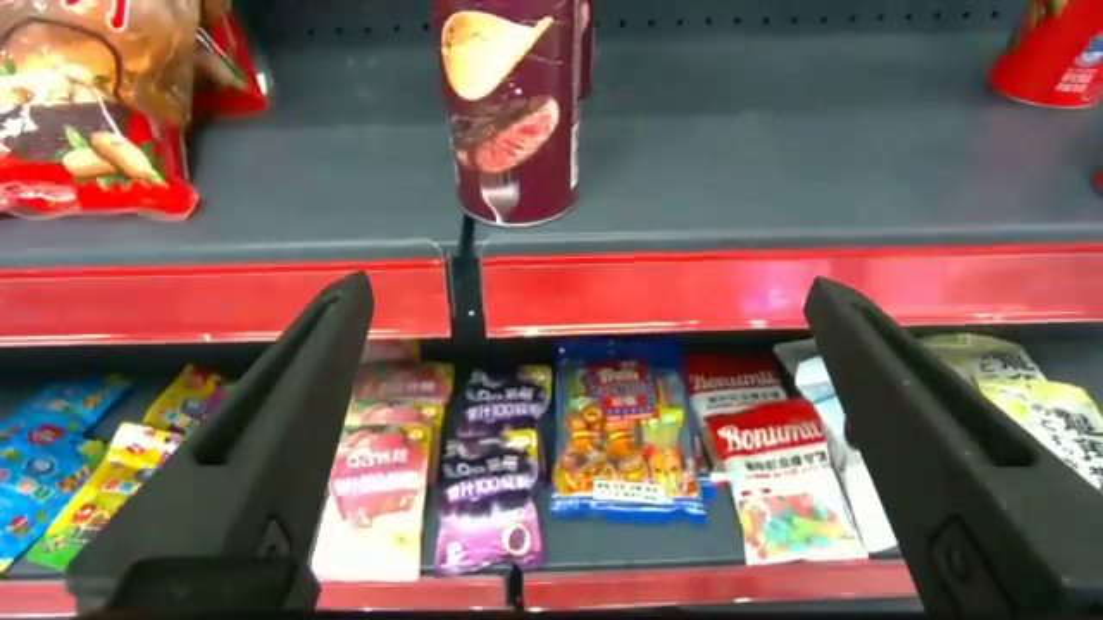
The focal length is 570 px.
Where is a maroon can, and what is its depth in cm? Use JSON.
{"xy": [510, 42], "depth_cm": 22.7}
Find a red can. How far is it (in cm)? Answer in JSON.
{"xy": [1043, 74], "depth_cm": 37.4}
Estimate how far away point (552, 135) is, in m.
0.26
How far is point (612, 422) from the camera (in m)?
0.65
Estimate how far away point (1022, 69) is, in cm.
38.1
